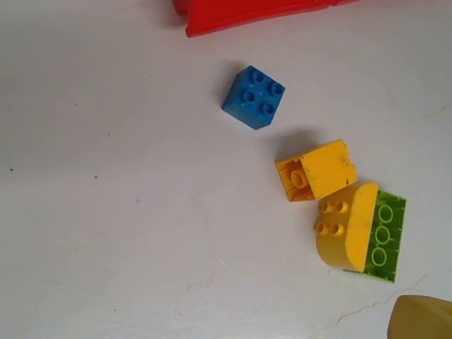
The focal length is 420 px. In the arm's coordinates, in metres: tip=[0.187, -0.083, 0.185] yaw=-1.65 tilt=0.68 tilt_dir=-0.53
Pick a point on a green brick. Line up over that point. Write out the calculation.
Green brick: pixel (390, 206)
Where the gripper would land: (83, 263)
Offset right in the picture ≈ 0.228 m
Offset up in the picture ≈ 0.034 m
Picture right, in the arm's axes = (cos(yaw), sin(yaw)) = (cos(-1.65), sin(-1.65)) = (-0.079, -0.997)
Picture up, in the arm's axes = (-sin(yaw), cos(yaw)) = (0.997, -0.079)
Move = offset right · picture right + offset up · picture up = 0.228 · (-0.079, -0.997) + 0.034 · (0.997, -0.079) = (0.016, -0.230) m
Target = tip + move = (0.187, -0.083) + (0.016, -0.230) = (0.203, -0.313) m
Length of the move = √(0.016² + (-0.230)²) = 0.231 m
Already lined up (within 0.02 m)? 0.231 ≥ 0.02, so no
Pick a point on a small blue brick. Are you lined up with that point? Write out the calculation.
Small blue brick: pixel (254, 94)
Where the gripper would land: (83, 263)
Offset right in the picture ≈ 0.109 m
Offset up in the picture ≈ 0.109 m
Picture right, in the arm's axes = (cos(yaw), sin(yaw)) = (cos(-1.65), sin(-1.65)) = (-0.079, -0.997)
Picture up, in the arm's axes = (-sin(yaw), cos(yaw)) = (0.997, -0.079)
Move = offset right · picture right + offset up · picture up = 0.109 · (-0.079, -0.997) + 0.109 · (0.997, -0.079) = (0.100, -0.117) m
Target = tip + move = (0.187, -0.083) + (0.100, -0.117) = (0.287, -0.200) m
Length of the move = √(0.100² + (-0.117)²) = 0.154 m
Lined up (within 0.02 m)? 0.154 ≥ 0.02, so no
